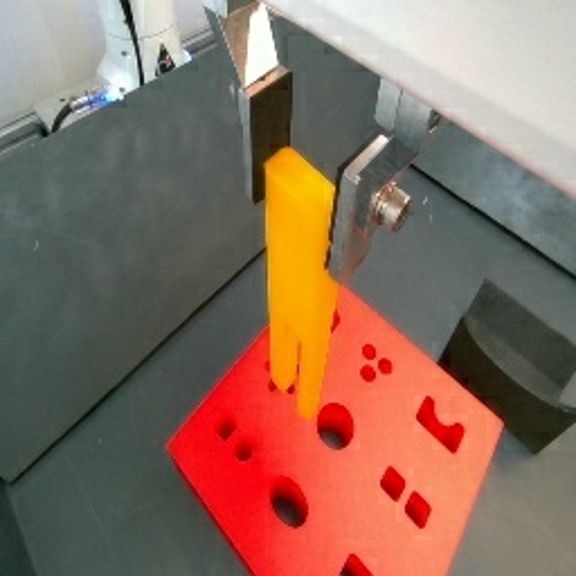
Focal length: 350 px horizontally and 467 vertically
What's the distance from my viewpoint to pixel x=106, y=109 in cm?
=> Depth: 38.2 centimetres.
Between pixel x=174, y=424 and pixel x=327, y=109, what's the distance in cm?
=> Somewhere around 39.7 centimetres.
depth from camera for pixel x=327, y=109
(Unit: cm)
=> About 53.5 centimetres from the camera.
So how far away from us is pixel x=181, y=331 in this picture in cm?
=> Maybe 44.3 centimetres.
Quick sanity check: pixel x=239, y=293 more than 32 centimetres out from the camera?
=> Yep.
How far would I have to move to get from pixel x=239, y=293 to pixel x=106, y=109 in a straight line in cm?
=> ~22.3 centimetres
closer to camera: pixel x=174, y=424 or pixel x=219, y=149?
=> It's pixel x=174, y=424.
